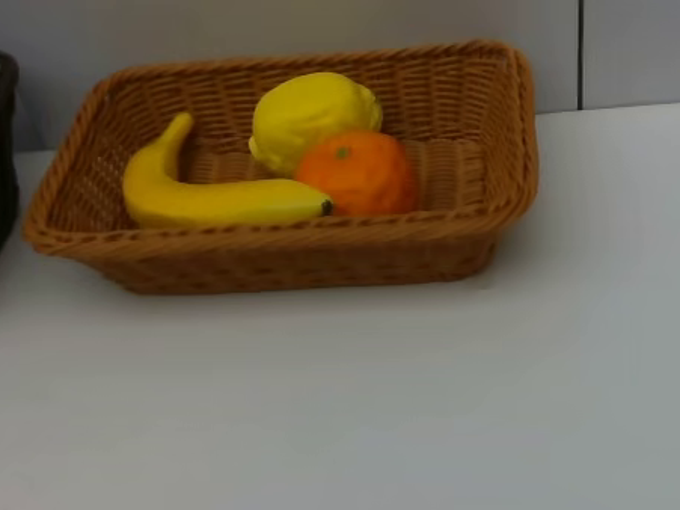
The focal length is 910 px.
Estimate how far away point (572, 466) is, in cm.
45.9
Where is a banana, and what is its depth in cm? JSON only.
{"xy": [160, 199], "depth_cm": 55.2}
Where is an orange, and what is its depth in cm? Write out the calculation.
Position in the image: (361, 169)
Edges: (297, 172), (413, 172)
Size in pixels = 413 - 297 = 116 px
Actual size ≈ 6.9 cm
Depth = focal length * actual size / size in pixels = 910 * 6.9 / 116 = 54.1 cm
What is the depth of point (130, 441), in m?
0.502
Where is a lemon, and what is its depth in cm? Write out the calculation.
Position in the image: (308, 109)
Edges: (250, 148), (367, 87)
Size in pixels = sqrt((367 - 250)^2 + (148 - 87)^2) = 132 px
Actual size ≈ 8.4 cm
Depth = focal length * actual size / size in pixels = 910 * 8.4 / 132 = 57.9 cm
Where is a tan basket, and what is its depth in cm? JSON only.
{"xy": [459, 101], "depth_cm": 63.3}
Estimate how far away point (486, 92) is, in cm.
62.3
